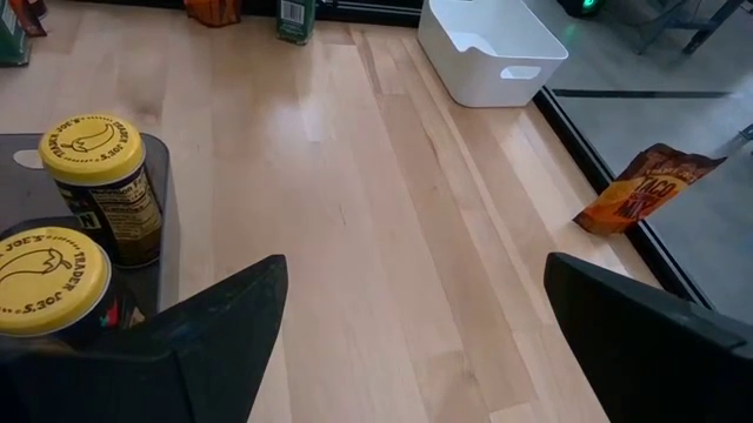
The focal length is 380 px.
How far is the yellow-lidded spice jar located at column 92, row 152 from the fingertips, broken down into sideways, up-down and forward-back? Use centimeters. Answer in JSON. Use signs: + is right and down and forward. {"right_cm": -17, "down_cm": -1, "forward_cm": 11}
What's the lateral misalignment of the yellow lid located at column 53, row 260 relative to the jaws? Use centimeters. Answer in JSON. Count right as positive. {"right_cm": -16}
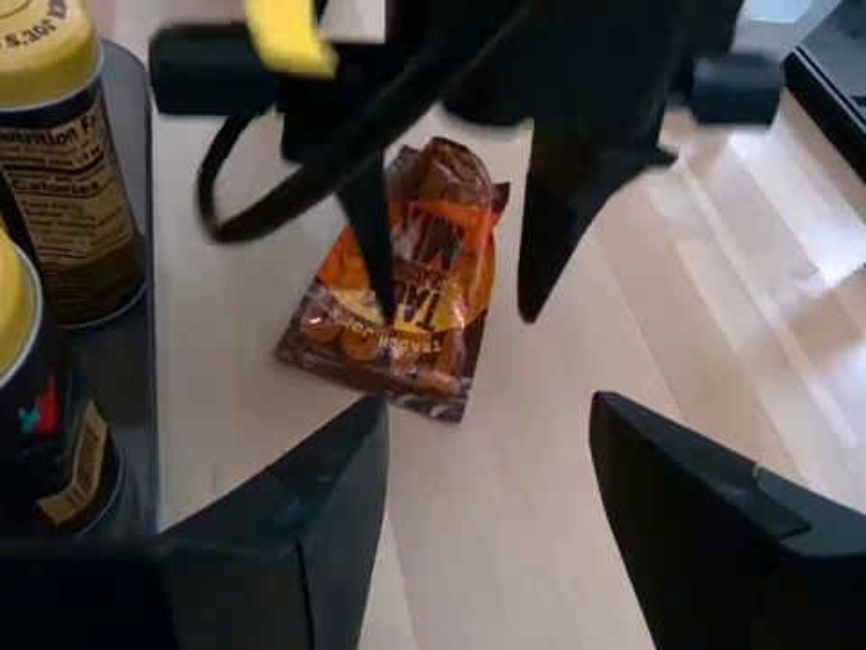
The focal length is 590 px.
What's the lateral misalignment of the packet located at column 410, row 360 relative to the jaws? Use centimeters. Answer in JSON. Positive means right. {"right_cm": -2}
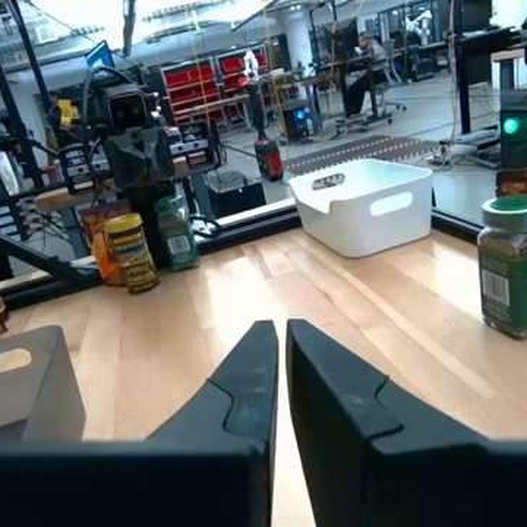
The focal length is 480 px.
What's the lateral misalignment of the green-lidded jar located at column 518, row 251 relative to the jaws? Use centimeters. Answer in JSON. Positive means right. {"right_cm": 20}
